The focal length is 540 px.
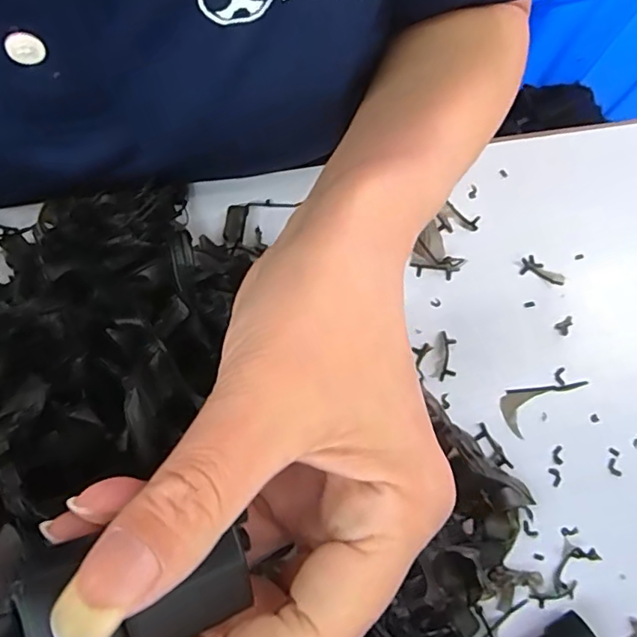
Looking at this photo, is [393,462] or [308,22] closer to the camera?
[393,462]

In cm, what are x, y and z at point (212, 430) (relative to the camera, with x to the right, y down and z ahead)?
(-2.2, 2.3, 11.1)

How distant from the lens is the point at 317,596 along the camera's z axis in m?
0.113

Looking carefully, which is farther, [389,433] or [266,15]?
[266,15]

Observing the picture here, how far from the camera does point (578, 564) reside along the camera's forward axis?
260 mm

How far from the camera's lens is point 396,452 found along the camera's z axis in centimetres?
12.4

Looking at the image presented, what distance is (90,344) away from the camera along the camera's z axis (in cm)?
20.4

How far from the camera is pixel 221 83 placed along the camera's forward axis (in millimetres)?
214

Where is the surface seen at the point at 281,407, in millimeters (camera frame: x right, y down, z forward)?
(-8, 19, 116)

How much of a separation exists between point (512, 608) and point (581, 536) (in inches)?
1.89

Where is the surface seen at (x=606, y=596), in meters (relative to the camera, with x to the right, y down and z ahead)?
(0.136, 0.131, 0.259)

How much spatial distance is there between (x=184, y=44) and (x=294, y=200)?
4.26 inches

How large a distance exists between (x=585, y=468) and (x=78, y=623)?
0.252m

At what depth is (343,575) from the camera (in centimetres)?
11.5

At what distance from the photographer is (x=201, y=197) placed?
0.290 metres

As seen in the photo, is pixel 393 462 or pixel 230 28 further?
pixel 230 28

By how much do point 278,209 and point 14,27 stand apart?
0.147 metres

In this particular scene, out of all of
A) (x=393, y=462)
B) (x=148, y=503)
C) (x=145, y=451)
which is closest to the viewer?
(x=148, y=503)

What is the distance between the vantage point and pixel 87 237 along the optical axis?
25.0 centimetres

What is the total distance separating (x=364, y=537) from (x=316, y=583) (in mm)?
14

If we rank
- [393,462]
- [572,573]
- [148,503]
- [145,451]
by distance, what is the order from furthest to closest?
[572,573]
[145,451]
[393,462]
[148,503]

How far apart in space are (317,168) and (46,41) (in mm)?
142

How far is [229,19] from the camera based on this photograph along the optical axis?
0.629 ft
